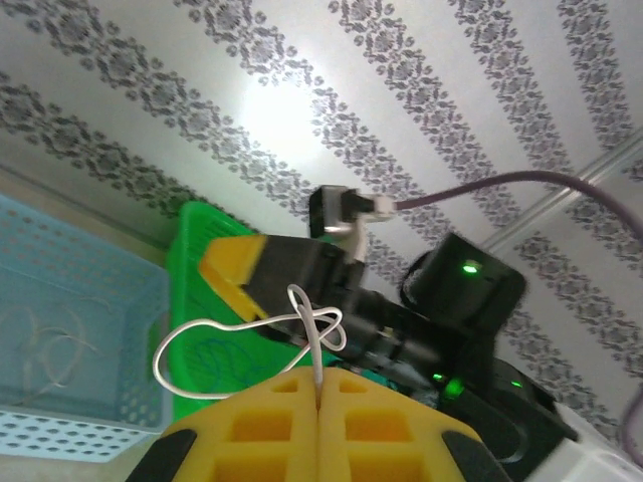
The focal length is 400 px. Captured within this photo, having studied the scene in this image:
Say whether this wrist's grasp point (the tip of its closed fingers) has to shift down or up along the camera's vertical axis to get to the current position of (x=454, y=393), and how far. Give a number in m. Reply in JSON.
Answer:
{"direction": "down", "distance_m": 0.067}

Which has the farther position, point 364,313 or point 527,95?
point 527,95

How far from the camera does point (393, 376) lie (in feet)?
0.96

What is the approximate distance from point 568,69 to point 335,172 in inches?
17.68

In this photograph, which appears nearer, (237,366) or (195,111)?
(195,111)

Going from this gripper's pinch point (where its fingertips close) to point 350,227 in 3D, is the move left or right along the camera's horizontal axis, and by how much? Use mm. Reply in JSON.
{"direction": "right", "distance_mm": 26}

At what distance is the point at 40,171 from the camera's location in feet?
1.81

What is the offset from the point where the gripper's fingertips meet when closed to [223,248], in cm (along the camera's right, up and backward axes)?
(-5.7, 3.2, -15.0)

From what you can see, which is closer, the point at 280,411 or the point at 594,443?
the point at 280,411

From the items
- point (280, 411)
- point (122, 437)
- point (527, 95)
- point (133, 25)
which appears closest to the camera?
point (280, 411)

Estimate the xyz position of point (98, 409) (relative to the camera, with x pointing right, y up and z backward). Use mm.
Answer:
(-221, -169, -400)

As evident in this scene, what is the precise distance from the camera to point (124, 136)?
1.819 feet

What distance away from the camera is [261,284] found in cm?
23.1

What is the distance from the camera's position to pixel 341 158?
0.69m

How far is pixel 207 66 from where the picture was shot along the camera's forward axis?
52.7 cm

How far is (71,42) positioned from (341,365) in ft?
1.59

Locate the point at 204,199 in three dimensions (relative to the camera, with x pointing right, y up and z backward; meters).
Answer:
(-0.185, 0.075, -0.661)

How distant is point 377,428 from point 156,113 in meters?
0.57

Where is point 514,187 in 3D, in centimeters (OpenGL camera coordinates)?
(43.3, 12.4, -85.1)

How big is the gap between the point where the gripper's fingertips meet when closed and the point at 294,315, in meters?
0.14

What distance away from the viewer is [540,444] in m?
0.26

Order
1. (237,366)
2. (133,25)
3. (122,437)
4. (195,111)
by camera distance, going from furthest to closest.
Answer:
(237,366)
(195,111)
(133,25)
(122,437)

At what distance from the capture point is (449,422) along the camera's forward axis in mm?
68

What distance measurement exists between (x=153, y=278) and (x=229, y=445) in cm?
46.5

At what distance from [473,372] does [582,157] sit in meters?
0.79

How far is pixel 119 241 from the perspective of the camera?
593mm

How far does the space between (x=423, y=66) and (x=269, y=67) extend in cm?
24.3
